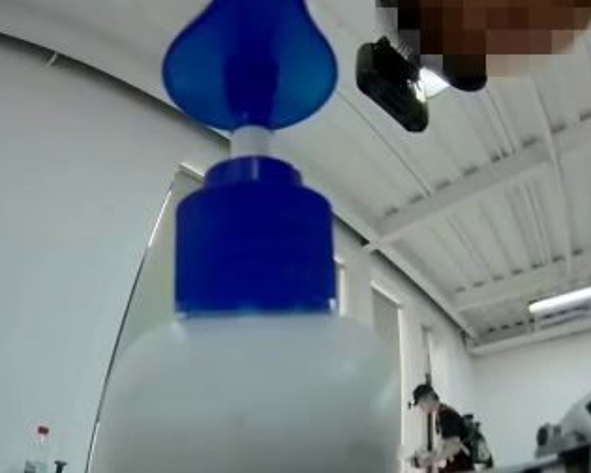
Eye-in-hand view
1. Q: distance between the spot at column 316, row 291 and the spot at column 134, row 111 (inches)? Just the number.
73.1
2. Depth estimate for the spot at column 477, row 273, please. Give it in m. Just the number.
3.126
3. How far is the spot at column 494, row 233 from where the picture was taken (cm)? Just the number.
262.7
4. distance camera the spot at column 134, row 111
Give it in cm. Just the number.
150.0
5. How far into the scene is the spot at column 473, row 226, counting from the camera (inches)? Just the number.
101.3
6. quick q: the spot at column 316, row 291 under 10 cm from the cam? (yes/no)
Yes.
